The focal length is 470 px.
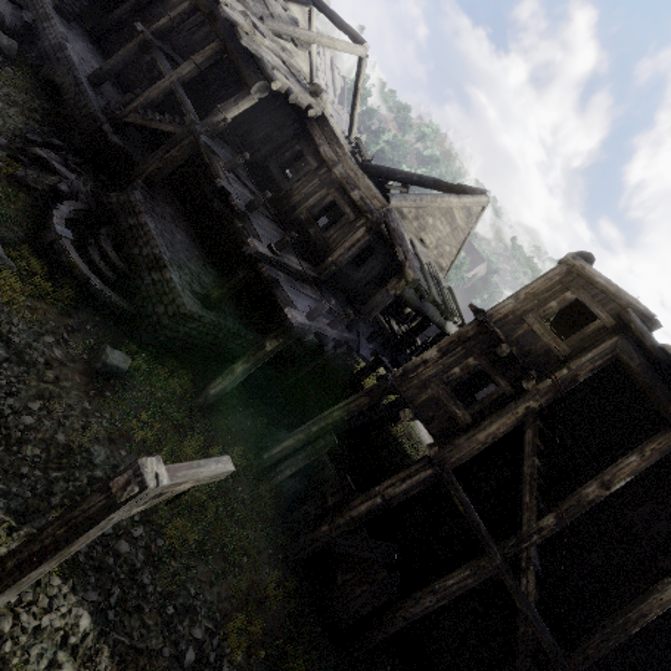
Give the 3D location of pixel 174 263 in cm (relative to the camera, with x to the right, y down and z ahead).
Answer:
(-423, -198, 1318)

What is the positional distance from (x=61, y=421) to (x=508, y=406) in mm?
9189

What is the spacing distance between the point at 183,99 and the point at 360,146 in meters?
9.62

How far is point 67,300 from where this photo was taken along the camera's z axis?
11562 mm

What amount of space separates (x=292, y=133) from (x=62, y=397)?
10499 mm

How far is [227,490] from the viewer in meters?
11.5

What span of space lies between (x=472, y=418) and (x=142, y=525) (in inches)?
285

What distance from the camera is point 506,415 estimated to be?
34.9 feet

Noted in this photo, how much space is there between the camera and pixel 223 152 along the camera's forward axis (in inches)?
555

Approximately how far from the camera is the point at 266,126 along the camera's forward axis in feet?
53.0

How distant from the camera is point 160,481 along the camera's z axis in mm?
4482

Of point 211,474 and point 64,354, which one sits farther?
point 64,354

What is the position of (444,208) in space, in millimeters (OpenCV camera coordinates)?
(3864, -4465, 15971)

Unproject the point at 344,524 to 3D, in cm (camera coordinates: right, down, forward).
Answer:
(28, 440, 1139)

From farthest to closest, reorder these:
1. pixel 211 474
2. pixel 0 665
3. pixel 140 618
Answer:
pixel 140 618 → pixel 0 665 → pixel 211 474

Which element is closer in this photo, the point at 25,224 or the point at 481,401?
the point at 481,401

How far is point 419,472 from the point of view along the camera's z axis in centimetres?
1106

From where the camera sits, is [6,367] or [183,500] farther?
[183,500]

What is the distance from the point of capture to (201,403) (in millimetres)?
12368

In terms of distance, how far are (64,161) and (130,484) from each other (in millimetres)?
12985

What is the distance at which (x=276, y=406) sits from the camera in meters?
14.8

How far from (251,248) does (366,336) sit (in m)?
5.10

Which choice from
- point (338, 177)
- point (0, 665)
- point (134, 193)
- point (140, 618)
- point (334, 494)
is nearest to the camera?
point (0, 665)
